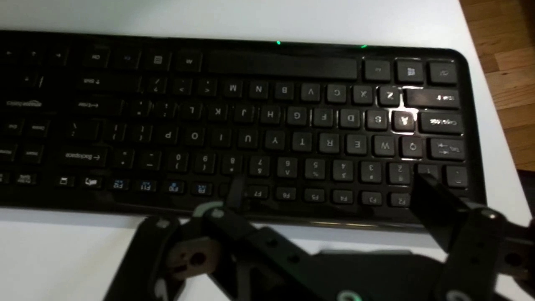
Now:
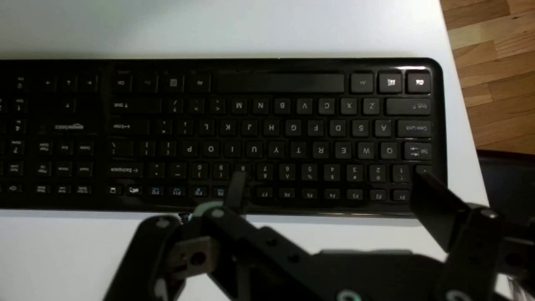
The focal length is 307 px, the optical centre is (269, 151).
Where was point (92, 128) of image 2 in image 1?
[51, 106]
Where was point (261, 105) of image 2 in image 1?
[259, 89]
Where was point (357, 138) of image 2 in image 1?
[373, 131]
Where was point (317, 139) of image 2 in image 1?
[325, 131]
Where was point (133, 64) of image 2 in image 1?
[113, 39]
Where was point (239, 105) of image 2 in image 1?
[233, 88]
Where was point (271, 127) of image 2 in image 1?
[269, 114]
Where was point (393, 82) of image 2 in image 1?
[414, 71]
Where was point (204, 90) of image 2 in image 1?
[193, 69]
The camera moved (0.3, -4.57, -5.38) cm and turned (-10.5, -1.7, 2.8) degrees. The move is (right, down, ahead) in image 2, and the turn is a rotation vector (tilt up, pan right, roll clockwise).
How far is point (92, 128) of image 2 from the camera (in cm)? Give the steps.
In image 1: (51, 106)
Lens distortion: small
Without the rotation = (51, 106) rotated by (10.5, 1.7, -2.8) degrees = (52, 59)
Disparity in y = 59 - 128 = -69 px
Pixels from centre = 59 - 151 = -92 px
Depth = (focal length · move down - pixels from centre · move ahead) / disparity = (307 · (-4.57) - (-92) · (-5.38)) / (-69) = (-1402.99 - 494.96) / (-69) = -1897.95 / (-69) = 27.5 cm
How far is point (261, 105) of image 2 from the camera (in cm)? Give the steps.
In image 1: (259, 89)
Lens distortion: small
Without the rotation = (259, 89) rotated by (10.5, 1.7, -2.8) degrees = (263, 28)
Disparity in y = 28 - 105 = -77 px
Pixels from centre = 28 - 151 = -123 px
Depth = (focal length · move down - pixels from centre · move ahead) / disparity = (307 · (-4.57) - (-123) · (-5.38)) / (-77) = (-1402.99 - 661.74) / (-77) = -2064.73 / (-77) = 26.8 cm
